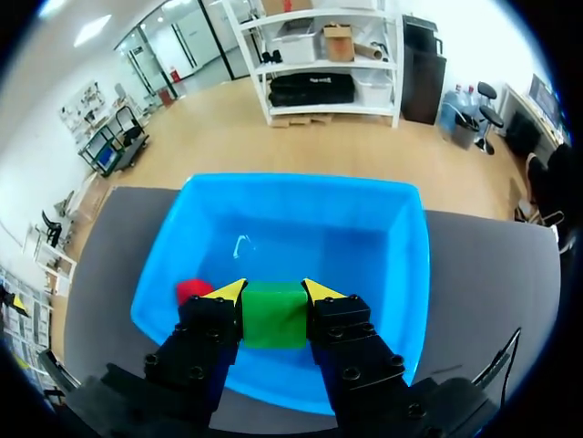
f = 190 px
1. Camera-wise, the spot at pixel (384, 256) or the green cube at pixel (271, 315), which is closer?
green cube at pixel (271, 315)
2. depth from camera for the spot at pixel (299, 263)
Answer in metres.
0.190
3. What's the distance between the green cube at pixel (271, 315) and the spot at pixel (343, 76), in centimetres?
177.4
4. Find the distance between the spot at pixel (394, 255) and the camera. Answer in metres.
0.149
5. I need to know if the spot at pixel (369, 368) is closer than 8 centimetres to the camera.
Yes
